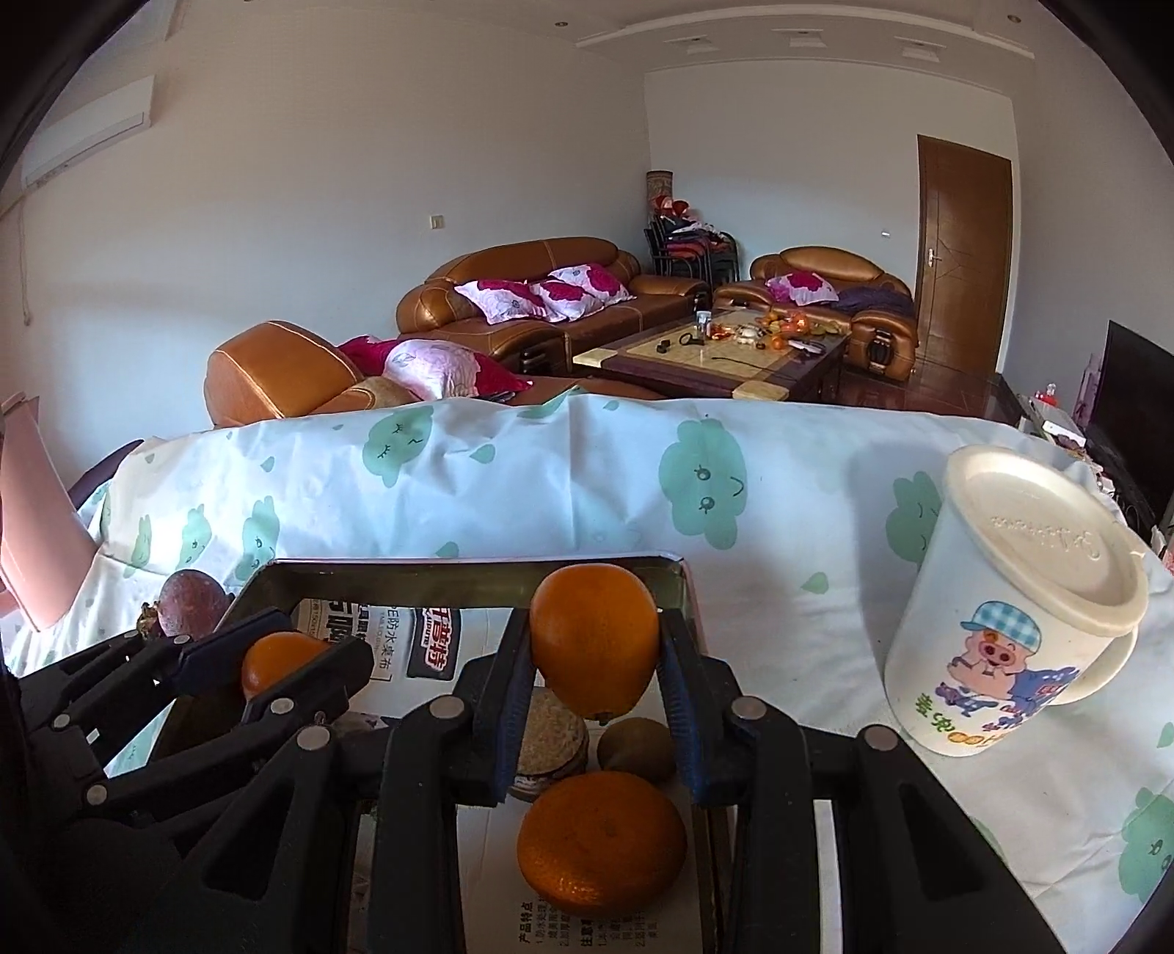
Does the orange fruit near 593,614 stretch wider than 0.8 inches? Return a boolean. true
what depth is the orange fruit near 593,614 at Somewhere near 4.1 inches.
